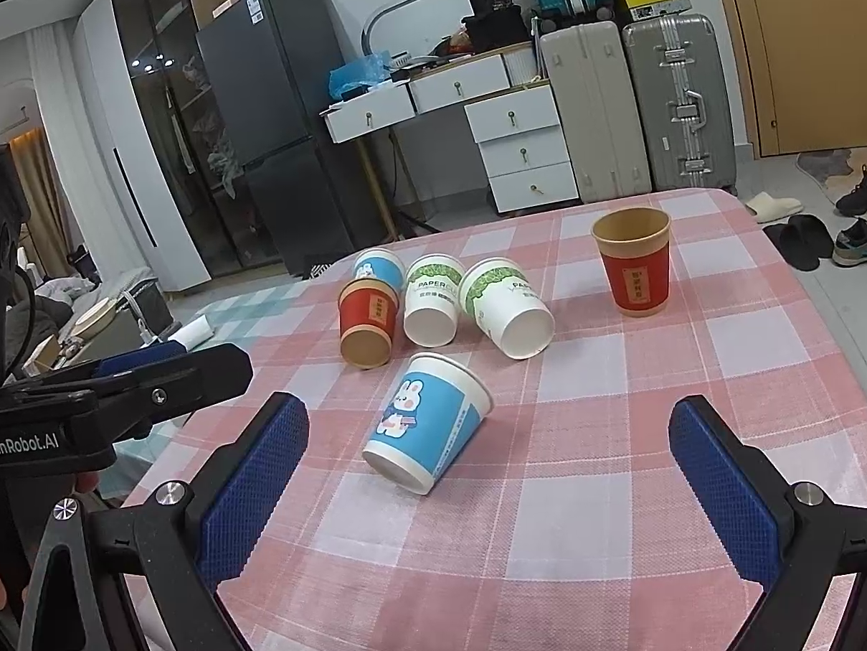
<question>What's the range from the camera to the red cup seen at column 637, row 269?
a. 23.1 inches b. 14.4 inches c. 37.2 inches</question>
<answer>b</answer>
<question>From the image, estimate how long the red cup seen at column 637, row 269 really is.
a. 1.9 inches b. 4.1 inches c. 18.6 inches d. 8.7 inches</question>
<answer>b</answer>
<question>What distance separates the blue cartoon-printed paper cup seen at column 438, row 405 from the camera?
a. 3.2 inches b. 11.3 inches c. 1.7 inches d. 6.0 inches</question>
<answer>b</answer>
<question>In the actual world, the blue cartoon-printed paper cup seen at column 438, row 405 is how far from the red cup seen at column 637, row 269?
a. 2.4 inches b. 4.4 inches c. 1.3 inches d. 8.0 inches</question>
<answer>d</answer>
